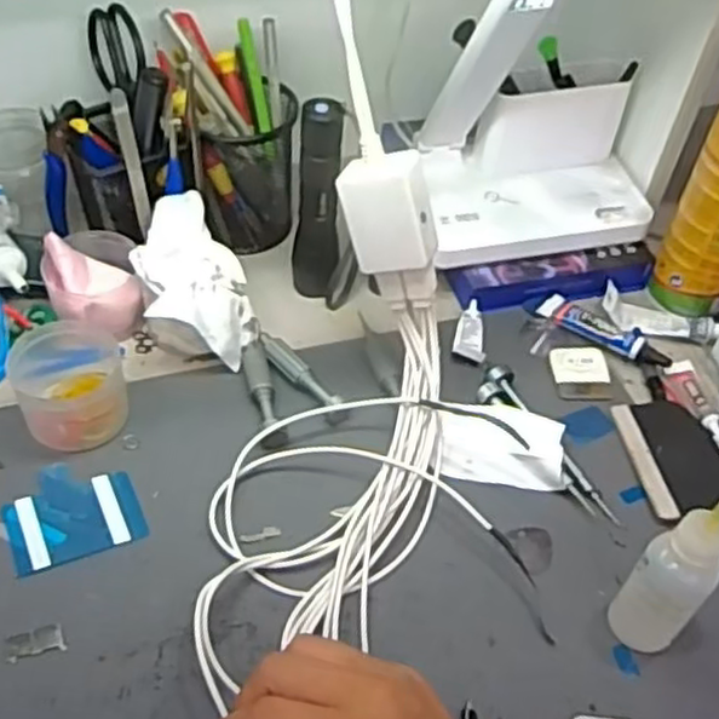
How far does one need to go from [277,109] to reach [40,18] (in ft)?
0.74

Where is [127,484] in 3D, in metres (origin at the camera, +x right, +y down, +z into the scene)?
(-0.138, 0.074, 0.491)

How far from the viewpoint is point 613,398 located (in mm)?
564

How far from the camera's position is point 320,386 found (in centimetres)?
54.4

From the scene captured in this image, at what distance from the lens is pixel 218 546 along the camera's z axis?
0.46m

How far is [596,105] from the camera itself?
64.8 cm

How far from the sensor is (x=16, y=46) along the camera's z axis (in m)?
0.70

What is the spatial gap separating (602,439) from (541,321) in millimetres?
107

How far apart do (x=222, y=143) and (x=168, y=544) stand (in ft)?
0.95

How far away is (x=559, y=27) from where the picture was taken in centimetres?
70.8

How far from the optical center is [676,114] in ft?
2.03

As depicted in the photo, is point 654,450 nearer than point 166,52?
Yes

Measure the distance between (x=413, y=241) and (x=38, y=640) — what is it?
11.44 inches

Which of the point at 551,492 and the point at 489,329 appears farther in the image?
the point at 489,329

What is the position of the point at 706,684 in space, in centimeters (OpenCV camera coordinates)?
(17.7, 16.7, 43.0)

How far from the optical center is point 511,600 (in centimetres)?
45.4

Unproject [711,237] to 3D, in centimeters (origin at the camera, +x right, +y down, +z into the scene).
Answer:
(23.0, -7.7, 59.2)

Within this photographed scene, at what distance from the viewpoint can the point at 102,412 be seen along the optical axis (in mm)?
510

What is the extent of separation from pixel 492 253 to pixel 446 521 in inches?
8.18

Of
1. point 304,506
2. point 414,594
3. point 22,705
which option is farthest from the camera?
point 304,506

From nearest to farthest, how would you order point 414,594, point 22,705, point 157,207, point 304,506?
point 22,705 → point 414,594 → point 304,506 → point 157,207

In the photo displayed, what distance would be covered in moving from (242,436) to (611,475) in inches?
8.83
